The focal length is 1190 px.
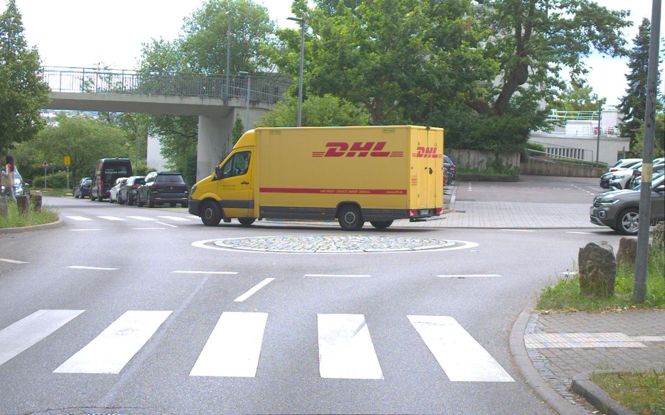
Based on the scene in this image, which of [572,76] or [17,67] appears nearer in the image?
[17,67]

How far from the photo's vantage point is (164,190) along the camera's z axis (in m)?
53.9

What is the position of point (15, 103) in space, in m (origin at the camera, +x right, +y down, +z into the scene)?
(-10.54, -3.33, 39.73)

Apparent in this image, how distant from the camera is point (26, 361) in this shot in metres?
9.49

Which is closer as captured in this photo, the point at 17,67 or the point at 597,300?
the point at 597,300

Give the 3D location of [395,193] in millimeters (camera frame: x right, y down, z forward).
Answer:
(1621, -255, 29785)

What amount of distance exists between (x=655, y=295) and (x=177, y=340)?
18.8 feet

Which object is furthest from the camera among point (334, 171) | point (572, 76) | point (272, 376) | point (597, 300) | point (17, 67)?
point (572, 76)

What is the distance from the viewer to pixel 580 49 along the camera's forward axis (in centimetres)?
6244

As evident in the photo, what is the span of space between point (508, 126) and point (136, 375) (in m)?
54.0

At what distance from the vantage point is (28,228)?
27.1 metres

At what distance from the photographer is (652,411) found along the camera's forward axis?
7.33 m

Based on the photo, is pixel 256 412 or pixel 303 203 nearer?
pixel 256 412

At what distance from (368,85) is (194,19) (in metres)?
37.8

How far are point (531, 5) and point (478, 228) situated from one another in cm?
3505

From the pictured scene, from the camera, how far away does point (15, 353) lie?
9.90 m

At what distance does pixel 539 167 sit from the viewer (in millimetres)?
67428

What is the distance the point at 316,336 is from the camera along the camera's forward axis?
11.3m

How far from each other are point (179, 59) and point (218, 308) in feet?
187

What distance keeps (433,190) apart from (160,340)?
19.4 metres

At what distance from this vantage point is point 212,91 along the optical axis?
230ft

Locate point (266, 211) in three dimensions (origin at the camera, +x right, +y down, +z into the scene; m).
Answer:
(-1.69, 0.22, 31.68)

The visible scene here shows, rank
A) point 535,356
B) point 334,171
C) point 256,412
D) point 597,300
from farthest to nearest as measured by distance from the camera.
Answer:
point 334,171
point 597,300
point 535,356
point 256,412
